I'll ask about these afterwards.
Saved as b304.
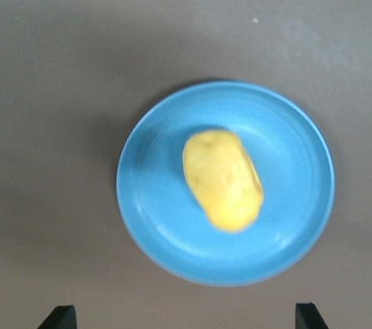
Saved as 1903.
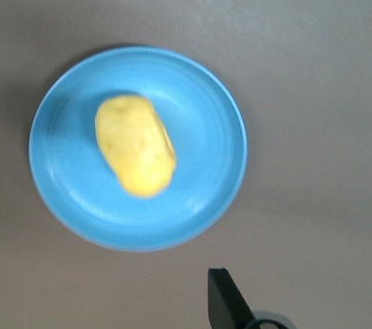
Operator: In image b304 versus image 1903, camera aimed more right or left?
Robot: Left.
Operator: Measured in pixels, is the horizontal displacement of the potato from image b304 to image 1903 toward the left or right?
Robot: Left.
